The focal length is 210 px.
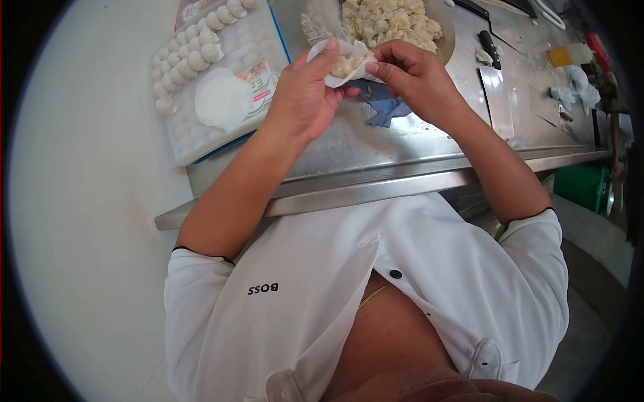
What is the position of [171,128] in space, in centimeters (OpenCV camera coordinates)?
(-33.2, -14.2, 33.5)

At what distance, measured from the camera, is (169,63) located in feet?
0.877

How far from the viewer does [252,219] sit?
250 mm

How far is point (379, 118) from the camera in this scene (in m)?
0.385

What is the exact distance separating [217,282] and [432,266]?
0.218m

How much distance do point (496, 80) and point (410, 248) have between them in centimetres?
51.9

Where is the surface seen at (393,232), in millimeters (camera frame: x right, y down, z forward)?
(70, 40, 201)

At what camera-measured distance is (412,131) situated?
39.2cm

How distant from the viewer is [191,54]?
0.262 metres

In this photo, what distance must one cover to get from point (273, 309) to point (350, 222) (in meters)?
0.127

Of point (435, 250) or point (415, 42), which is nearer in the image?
point (435, 250)

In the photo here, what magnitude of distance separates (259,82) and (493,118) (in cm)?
53.2

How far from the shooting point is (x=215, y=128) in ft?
1.097

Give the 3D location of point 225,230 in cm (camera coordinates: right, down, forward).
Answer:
(-11.8, 4.3, 22.1)

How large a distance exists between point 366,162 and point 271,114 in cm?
25.7

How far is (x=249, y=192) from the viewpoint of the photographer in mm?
221

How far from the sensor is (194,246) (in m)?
0.223

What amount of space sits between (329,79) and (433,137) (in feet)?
0.971

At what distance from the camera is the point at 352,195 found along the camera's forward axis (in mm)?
277
